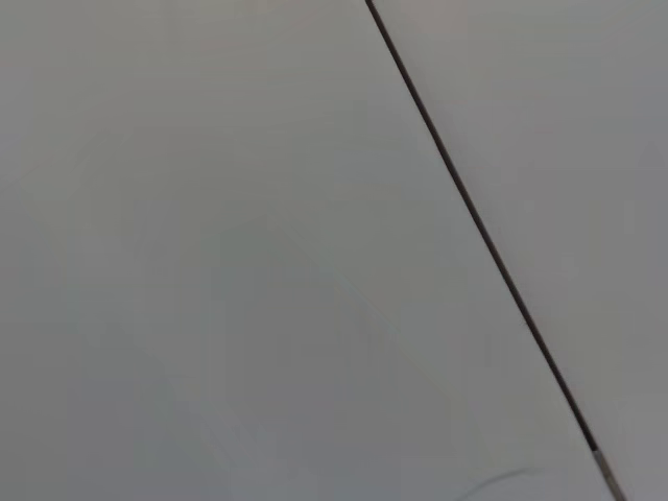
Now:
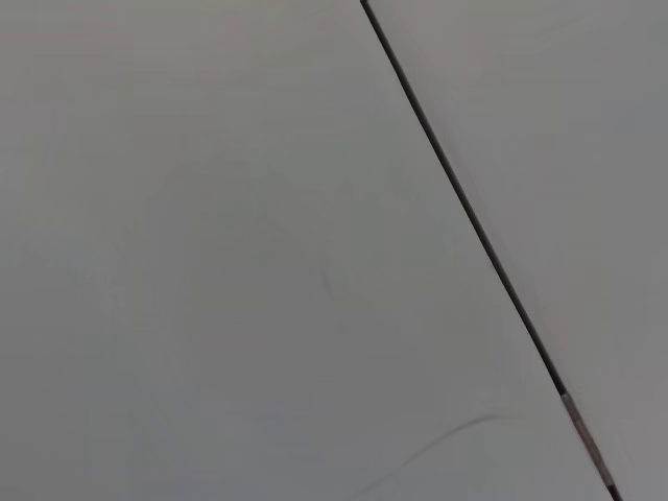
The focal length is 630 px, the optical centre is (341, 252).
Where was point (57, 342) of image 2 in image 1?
[116, 385]
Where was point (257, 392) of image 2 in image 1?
[298, 438]
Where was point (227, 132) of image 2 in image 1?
[275, 192]
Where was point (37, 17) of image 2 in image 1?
[105, 85]
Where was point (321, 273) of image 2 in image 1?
[361, 327]
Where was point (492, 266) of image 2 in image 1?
[525, 325]
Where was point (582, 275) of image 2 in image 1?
[614, 335]
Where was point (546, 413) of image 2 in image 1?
[577, 469]
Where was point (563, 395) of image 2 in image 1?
[594, 451]
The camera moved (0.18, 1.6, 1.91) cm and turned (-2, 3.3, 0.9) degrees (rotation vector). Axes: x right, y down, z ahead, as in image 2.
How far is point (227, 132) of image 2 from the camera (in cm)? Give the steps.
Match in image 1: (275, 192)
Lens distortion: small
Corrected for the turn = (275, 192) rotated by (2, -3.3, -0.9) degrees = (237, 171)
Shift in y = 171 - 132 = 39 px
Pixels from centre = 171 - 252 = -81 px
Depth = (focal length * move down - pixels from centre * move ahead) / shift = (630 * 1.6 - (-81) * 1.91) / 39 = (1008 - (-154.71)) / 39 = 1162.71 / 39 = 29.8 cm
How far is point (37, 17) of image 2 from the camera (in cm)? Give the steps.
Match in image 1: (105, 85)
Lens distortion: small
Corrected for the turn = (105, 85) rotated by (2, -3.3, -0.9) degrees = (57, 61)
Shift in y = 61 - 17 = 44 px
Pixels from centre = 61 - 252 = -191 px
Depth = (focal length * move down - pixels from centre * move ahead) / shift = (630 * 1.6 - (-191) * 1.91) / 44 = (1008 - (-364.81)) / 44 = 1372.81 / 44 = 31.2 cm
